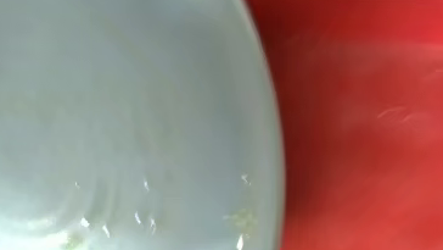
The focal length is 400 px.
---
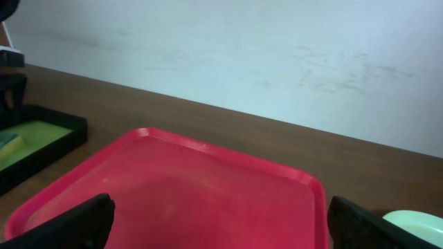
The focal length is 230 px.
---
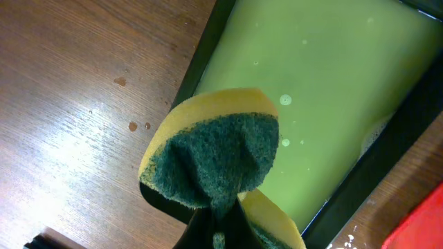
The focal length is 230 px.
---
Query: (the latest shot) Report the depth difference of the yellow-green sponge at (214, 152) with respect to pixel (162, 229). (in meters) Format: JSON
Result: {"value_m": -0.204}
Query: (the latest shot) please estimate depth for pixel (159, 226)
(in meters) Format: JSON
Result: {"value_m": 0.281}
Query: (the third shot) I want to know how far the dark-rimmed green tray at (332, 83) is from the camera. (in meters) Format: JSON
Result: {"value_m": 0.207}
